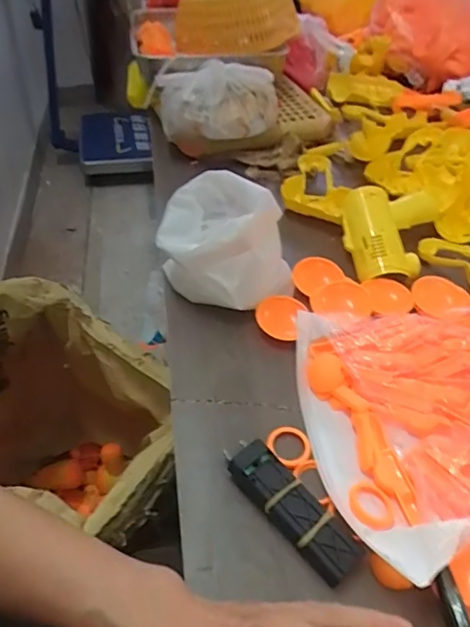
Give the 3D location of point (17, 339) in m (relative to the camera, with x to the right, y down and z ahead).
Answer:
(-0.353, 0.042, 0.816)

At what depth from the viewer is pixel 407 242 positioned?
0.603 m

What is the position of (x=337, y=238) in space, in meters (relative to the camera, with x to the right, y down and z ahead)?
(0.125, -0.091, 0.614)

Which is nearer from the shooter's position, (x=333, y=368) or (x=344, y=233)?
(x=333, y=368)

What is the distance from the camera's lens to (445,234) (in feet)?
2.033

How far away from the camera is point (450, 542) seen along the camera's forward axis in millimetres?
319

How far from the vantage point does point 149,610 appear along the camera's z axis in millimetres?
289

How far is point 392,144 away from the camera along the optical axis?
70.1 centimetres

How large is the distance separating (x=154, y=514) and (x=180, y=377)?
234 millimetres

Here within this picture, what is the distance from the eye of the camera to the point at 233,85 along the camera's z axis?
67.2 centimetres

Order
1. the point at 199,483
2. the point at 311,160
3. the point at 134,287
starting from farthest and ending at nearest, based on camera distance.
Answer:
1. the point at 134,287
2. the point at 311,160
3. the point at 199,483

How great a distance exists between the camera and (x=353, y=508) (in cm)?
37.6

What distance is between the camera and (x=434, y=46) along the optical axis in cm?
89.4

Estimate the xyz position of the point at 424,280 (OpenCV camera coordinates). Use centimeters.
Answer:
(20.1, -3.5, 53.3)

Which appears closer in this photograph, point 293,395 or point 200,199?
point 293,395

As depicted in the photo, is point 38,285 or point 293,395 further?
point 38,285

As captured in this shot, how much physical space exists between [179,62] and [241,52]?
11.1 centimetres

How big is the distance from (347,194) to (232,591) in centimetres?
44.3

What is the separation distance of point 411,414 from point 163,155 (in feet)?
1.617

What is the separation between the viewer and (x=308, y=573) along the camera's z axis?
0.348 meters

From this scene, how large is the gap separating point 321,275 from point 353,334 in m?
0.100

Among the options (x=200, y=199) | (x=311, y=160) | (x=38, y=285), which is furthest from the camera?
(x=38, y=285)

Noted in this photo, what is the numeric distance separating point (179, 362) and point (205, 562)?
181mm
